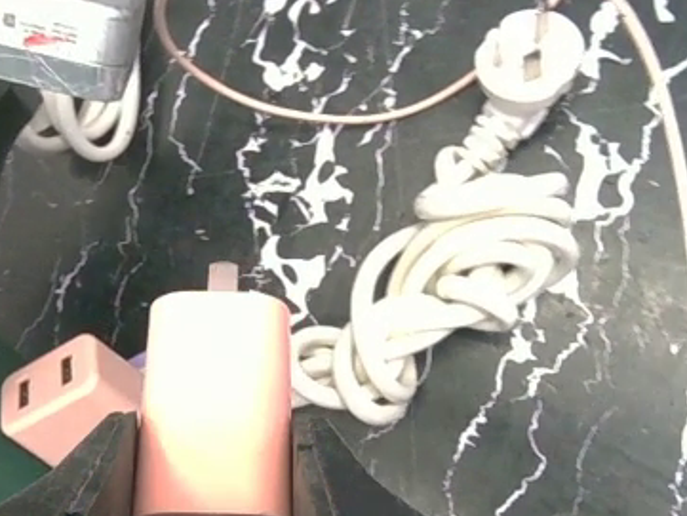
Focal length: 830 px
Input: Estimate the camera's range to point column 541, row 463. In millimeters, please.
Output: 306 millimeters
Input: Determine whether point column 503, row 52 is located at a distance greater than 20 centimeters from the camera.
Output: yes
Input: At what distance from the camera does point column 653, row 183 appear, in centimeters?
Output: 31.1 centimeters
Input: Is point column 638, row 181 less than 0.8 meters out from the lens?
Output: yes
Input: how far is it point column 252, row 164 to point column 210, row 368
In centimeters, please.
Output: 21.4 centimeters
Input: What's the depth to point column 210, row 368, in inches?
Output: 5.4 inches
